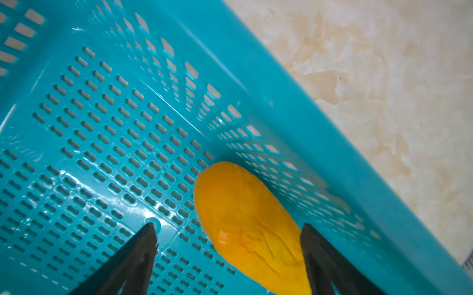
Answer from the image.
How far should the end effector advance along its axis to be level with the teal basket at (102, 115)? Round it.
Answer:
7 centimetres forward.
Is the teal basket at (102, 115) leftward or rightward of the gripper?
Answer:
Easy: left.
